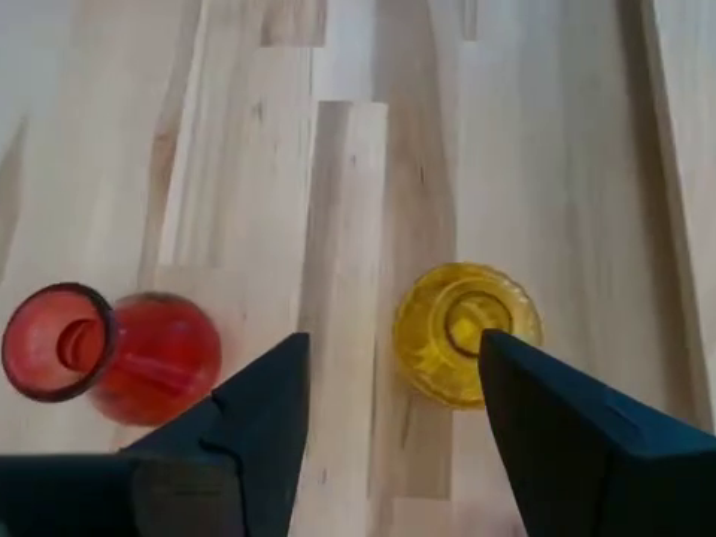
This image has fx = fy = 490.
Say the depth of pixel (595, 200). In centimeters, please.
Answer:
28.5
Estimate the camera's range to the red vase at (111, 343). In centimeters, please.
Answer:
17.1
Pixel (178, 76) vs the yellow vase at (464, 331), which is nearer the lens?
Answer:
yellow vase at (464, 331)
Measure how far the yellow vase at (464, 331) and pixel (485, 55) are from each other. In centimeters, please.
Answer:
21.4
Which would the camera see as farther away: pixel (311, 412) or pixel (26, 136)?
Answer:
pixel (26, 136)
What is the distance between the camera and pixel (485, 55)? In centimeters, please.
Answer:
31.2
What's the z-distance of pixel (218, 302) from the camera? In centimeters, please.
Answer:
27.9
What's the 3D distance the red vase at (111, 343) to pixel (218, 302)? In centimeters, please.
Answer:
10.9
